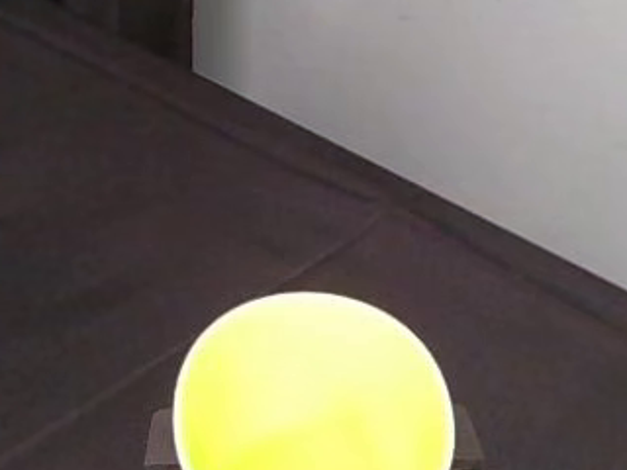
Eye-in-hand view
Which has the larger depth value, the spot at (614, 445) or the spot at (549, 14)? spot at (549, 14)
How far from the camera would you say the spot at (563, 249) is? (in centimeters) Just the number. 76.7
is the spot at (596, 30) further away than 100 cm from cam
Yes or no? No
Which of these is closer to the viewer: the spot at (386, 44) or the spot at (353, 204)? spot at (353, 204)
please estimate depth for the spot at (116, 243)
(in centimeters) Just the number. 43.4
